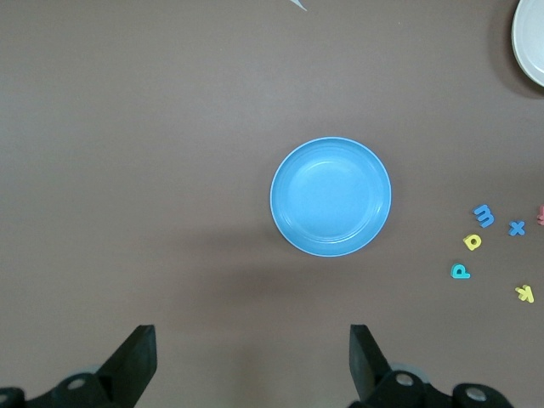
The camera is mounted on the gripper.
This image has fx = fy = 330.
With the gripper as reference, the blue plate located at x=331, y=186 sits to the right.
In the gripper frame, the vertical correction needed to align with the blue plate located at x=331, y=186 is 6.3 cm up.
